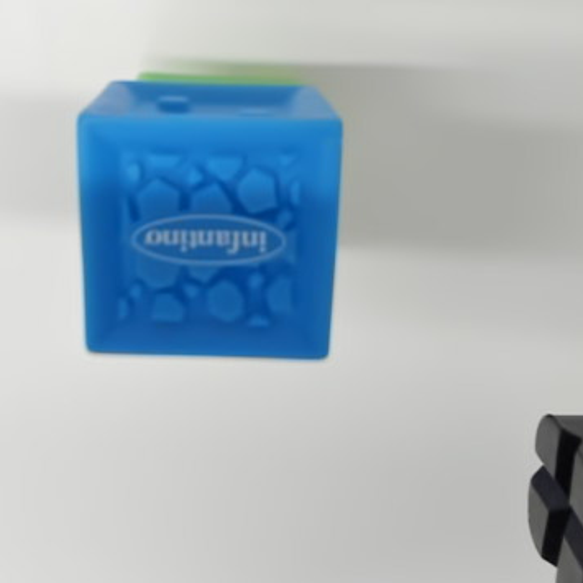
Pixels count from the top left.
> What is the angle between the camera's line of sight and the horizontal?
Roughly 67°.
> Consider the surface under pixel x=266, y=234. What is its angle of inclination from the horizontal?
Roughly 2°.
